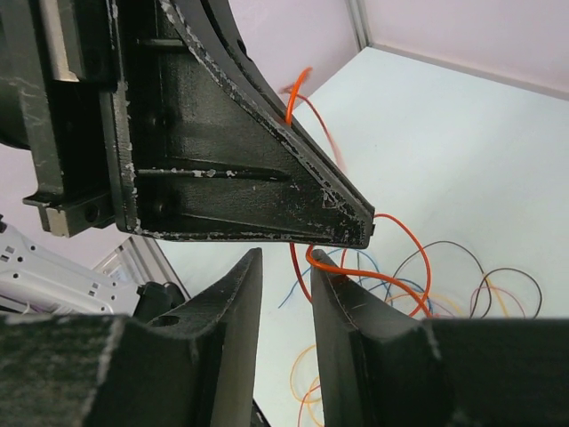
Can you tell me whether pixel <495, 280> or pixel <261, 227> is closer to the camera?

Pixel <261, 227>

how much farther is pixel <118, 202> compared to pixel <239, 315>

About 3.7cm

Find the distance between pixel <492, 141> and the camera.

About 59.1cm

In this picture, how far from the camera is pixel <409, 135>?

About 66.9cm

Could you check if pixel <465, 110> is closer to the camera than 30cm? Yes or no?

No

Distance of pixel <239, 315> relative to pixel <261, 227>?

About 4.9cm

